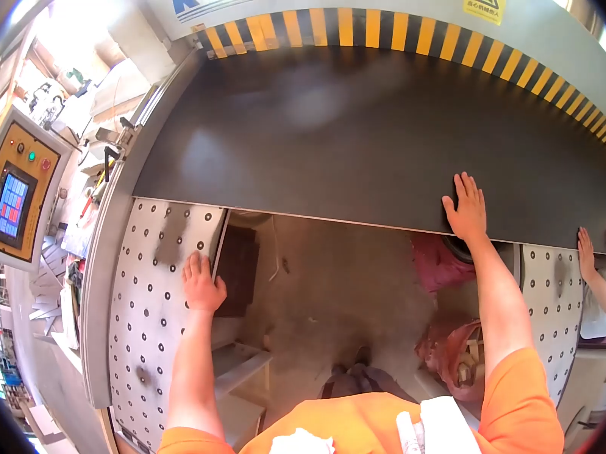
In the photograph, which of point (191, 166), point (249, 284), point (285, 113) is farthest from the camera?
point (249, 284)

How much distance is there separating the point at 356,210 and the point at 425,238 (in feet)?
2.674

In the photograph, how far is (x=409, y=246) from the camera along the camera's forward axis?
4.189 feet

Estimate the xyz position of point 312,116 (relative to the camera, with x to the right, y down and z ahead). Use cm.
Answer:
(3.2, -37.1, 71.6)

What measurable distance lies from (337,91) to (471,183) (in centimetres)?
56.1

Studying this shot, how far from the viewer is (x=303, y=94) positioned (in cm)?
73.0

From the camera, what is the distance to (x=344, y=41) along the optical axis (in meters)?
0.680

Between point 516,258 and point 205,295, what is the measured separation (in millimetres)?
821

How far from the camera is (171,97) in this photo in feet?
2.436

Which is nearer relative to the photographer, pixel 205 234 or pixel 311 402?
pixel 311 402

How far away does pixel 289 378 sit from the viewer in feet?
4.199

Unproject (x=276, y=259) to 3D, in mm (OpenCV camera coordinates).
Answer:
(-168, 208, 1486)

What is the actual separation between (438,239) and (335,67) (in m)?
0.921

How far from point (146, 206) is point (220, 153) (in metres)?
0.310

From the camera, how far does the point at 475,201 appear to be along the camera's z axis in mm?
426

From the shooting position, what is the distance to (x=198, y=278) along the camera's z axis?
0.488 metres

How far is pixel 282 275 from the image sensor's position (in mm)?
1454

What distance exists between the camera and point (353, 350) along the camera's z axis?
1.266m

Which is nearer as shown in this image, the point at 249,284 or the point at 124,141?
the point at 124,141

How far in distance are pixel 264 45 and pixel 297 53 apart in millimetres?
154

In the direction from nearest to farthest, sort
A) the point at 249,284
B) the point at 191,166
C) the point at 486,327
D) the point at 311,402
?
the point at 486,327 → the point at 311,402 → the point at 191,166 → the point at 249,284

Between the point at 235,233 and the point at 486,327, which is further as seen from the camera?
the point at 235,233

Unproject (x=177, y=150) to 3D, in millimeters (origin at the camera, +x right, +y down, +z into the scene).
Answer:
(-421, -254, 666)
